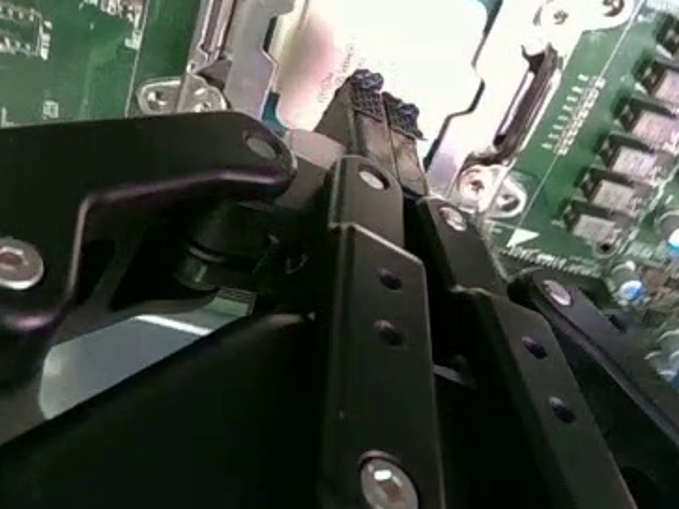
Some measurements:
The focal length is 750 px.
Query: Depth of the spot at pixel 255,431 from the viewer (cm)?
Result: 7.3 centimeters
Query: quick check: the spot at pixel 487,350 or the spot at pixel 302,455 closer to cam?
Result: the spot at pixel 302,455
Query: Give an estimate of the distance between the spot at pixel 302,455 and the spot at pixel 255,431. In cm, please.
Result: 0.6 centimeters
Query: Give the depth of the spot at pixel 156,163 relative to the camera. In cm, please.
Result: 9.4 centimeters
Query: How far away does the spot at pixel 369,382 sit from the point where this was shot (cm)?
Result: 7.5 centimeters
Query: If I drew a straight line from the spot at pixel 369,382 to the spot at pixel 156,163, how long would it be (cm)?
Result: 4.1 centimeters
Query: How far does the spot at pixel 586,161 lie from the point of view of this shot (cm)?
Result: 19.0 centimeters
